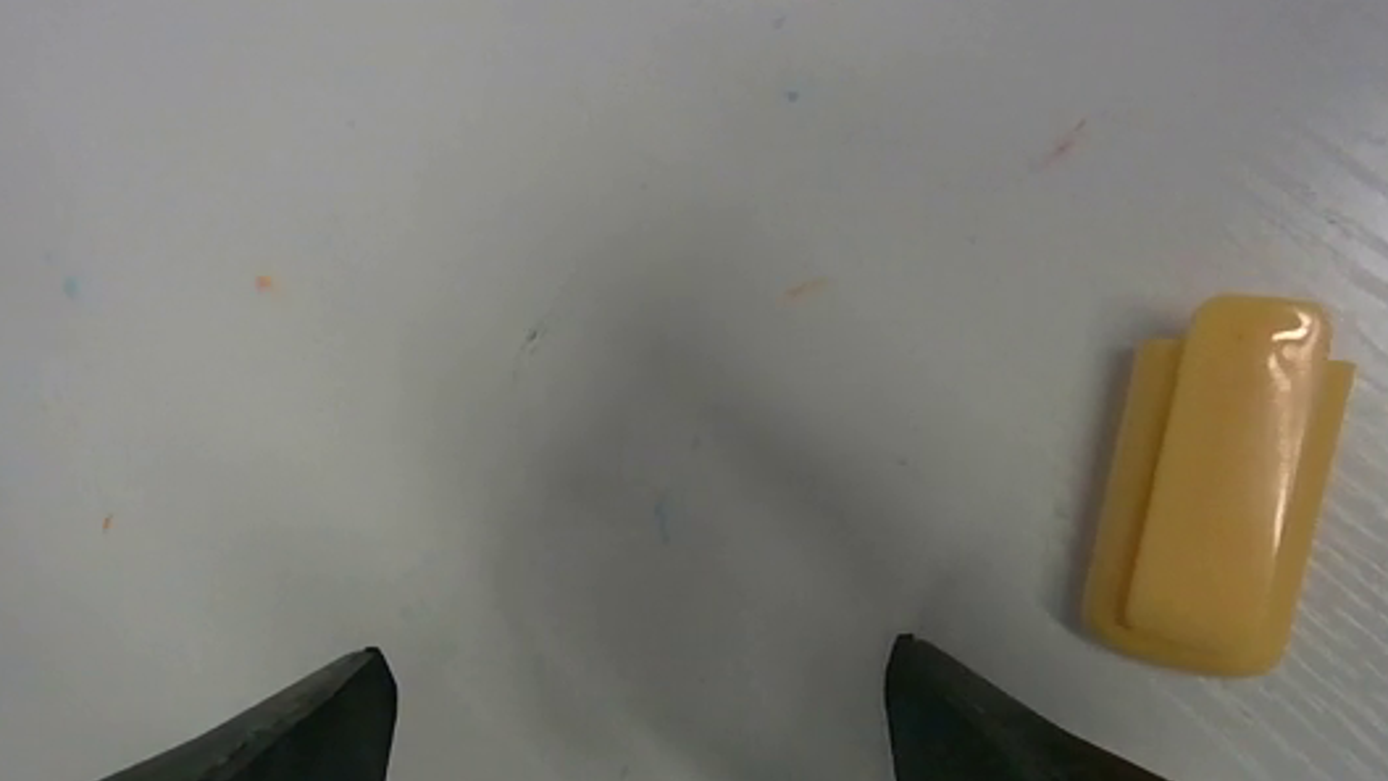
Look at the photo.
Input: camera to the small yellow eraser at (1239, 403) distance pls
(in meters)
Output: approx. 0.122 meters
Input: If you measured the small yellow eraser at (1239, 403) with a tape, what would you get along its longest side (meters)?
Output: approx. 0.046 meters
